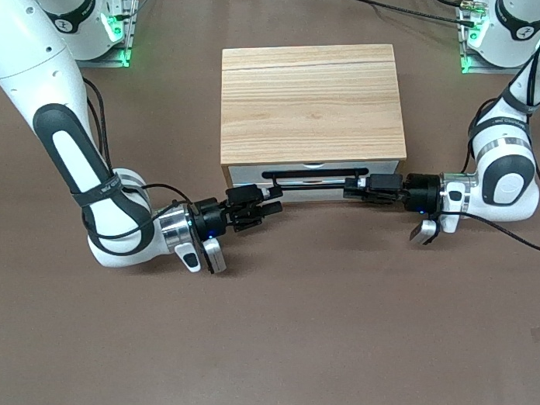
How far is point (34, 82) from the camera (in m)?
0.697
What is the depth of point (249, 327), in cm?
105.4
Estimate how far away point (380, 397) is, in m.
1.010
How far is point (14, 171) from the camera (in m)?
1.172
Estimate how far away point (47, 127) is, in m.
0.704
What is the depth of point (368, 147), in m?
0.951
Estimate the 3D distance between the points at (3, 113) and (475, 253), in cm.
115.7
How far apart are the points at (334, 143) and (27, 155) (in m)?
0.736
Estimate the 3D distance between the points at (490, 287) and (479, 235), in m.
0.118
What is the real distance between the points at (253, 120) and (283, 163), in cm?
10.4
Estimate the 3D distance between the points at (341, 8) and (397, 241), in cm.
64.0
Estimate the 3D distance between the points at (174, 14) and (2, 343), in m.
0.894
